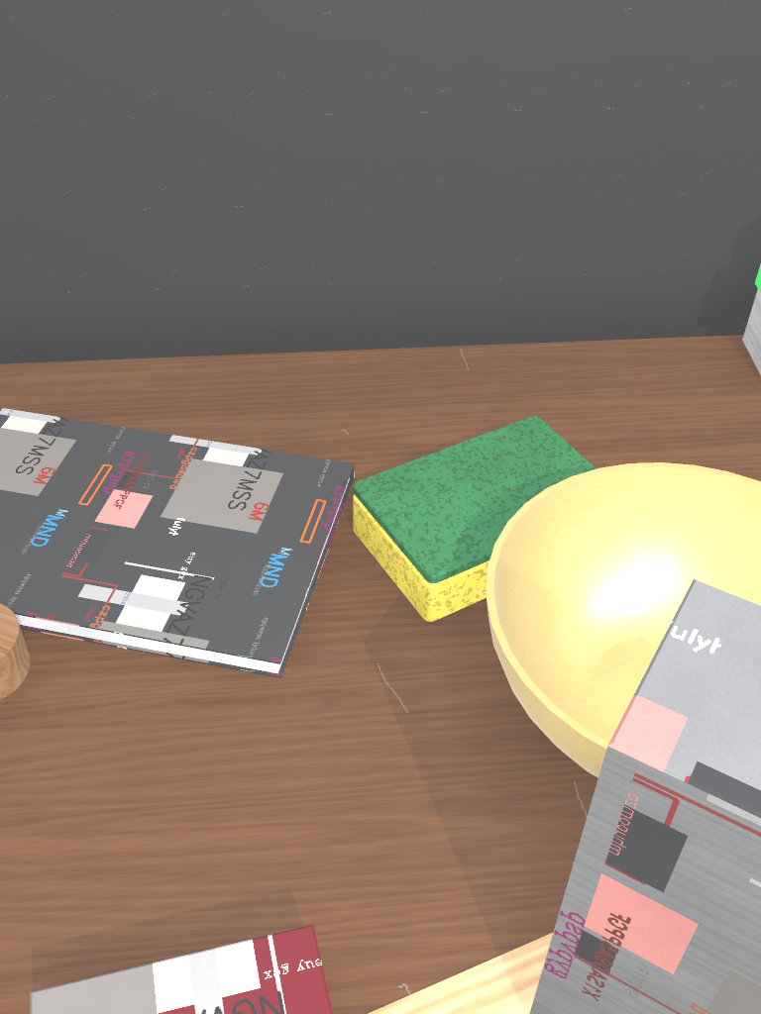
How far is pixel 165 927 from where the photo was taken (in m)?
0.366

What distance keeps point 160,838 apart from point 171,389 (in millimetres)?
284

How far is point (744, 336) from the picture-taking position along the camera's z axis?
2.092 ft

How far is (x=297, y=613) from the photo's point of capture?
0.460m

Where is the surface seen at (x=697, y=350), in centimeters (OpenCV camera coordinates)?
(19.4, -9.6, 63.5)

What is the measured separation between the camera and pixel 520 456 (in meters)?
0.508

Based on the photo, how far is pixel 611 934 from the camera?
28.3 centimetres

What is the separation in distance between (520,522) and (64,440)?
25.5cm

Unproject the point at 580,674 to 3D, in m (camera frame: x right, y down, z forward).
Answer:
(0.086, 0.072, 0.445)

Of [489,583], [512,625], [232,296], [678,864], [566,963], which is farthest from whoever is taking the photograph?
[232,296]

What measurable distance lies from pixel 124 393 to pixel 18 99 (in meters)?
0.162

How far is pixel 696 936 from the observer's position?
26.2 centimetres

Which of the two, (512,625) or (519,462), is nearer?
(512,625)

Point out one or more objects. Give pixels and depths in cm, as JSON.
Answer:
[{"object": "sponge", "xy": [457, 510], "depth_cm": 47.9}, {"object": "bowl", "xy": [611, 586], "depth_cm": 46.9}]

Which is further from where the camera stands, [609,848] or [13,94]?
[13,94]

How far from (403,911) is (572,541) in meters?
0.175

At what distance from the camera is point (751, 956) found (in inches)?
10.02

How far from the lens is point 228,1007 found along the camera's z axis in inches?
12.52
